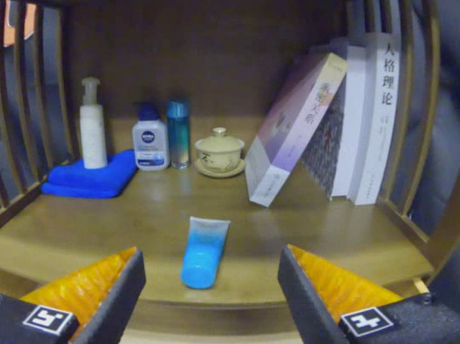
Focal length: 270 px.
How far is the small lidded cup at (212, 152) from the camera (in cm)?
43.2
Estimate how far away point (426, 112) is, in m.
0.238
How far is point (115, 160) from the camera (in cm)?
48.0
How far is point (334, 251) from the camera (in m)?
0.254
